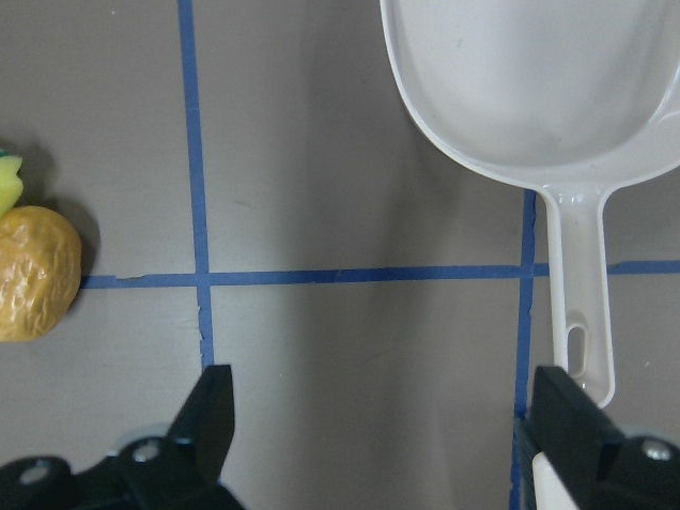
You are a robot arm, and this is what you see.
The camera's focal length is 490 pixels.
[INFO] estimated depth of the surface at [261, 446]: 37.9 cm.
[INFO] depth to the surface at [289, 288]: 36.9 cm.
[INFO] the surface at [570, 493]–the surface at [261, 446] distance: 30.2 cm.
